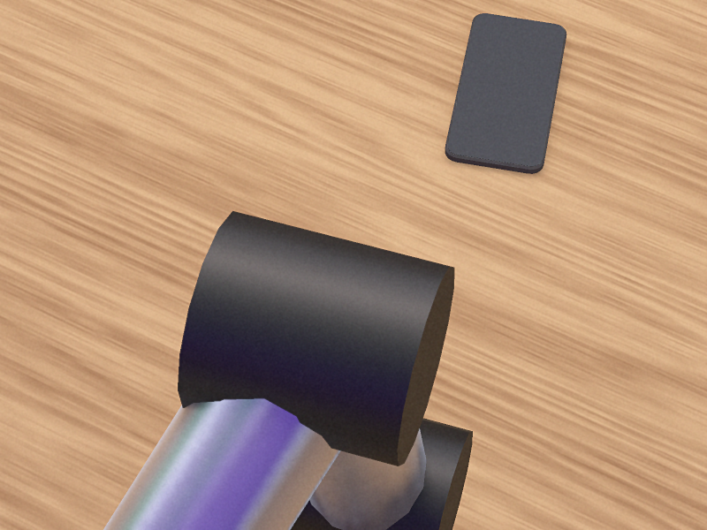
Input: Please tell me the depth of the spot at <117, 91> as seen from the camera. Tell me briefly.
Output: Approximately 1.66 meters.
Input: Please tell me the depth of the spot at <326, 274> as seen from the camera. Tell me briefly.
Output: Approximately 0.92 meters.
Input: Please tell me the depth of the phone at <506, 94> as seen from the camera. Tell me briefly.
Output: Approximately 1.66 meters.
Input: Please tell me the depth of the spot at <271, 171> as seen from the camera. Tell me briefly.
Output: Approximately 1.62 meters.
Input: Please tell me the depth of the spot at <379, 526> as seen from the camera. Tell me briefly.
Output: Approximately 1.20 meters.
